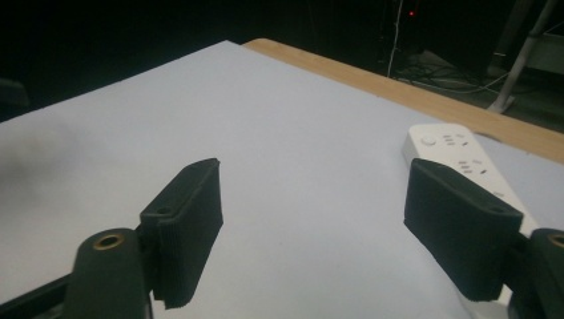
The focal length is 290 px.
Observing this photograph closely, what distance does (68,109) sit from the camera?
47.2cm

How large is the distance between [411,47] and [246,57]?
152.3cm

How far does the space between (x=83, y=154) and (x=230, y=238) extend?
257 mm

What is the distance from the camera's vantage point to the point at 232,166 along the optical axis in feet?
1.131

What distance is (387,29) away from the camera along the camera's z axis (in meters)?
1.535

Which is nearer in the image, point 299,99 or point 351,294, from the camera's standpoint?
point 351,294

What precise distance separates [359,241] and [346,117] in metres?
0.193

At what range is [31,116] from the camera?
1.520 ft

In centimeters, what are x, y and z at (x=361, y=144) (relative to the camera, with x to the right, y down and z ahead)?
(9.8, -1.8, 35.7)

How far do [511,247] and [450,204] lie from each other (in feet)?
0.053

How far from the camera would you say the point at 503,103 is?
133.9 centimetres

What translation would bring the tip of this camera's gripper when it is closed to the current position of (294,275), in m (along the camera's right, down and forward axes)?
(0.002, 0.091, 0.129)

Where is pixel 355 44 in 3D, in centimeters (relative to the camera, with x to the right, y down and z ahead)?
(39.1, -60.5, 152.0)

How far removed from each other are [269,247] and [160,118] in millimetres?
278

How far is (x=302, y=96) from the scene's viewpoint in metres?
0.447

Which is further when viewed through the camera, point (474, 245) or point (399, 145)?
point (399, 145)

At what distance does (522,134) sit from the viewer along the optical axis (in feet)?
1.241

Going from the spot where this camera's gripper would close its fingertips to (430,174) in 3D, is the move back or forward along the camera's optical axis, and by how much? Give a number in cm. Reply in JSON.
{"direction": "back", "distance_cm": 2.5}

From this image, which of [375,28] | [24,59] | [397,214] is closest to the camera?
[397,214]

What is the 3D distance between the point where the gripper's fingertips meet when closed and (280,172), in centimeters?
22.1

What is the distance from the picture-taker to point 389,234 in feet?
0.863

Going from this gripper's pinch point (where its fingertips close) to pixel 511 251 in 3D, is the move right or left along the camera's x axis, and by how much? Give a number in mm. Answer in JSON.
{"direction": "right", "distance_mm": 45}

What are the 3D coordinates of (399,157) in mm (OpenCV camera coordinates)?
(137, -2, 335)

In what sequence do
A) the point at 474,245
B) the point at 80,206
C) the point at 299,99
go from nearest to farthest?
the point at 474,245, the point at 80,206, the point at 299,99

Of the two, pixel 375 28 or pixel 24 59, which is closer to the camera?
pixel 24 59

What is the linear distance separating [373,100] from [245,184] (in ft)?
0.764

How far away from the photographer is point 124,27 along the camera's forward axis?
716 mm
